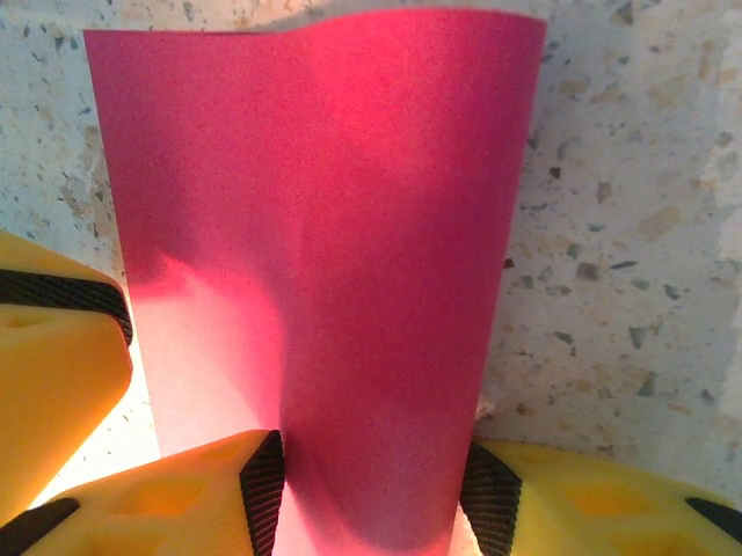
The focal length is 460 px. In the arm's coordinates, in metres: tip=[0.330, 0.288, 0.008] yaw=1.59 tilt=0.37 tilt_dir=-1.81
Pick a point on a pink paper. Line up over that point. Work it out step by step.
Pink paper: at (315, 178)
Going straight down, the gripper lands at: (379, 451)
Gap right in the image ≈ -0.009 m
Gap up in the image ≈ 0.055 m
Image right, in the arm's axes = (cos(yaw), sin(yaw)) = (cos(1.59), sin(1.59)) = (-0.019, 1.000)
Image up, in the arm's axes = (-sin(yaw), cos(yaw)) = (-1.000, -0.019)
Move = gap right × image right + gap up × image up = -0.009 × (-0.019, 1.000) + 0.055 × (-1.000, -0.019) = (-0.055, -0.010) m
New position = tip + move = (0.330, 0.288) + (-0.055, -0.010) = (0.275, 0.278) m
Length of the move = √((-0.055)² + (-0.010)²) = 0.056 m
Already lined up (within 0.02 m)? 0.056 ≥ 0.02, so no
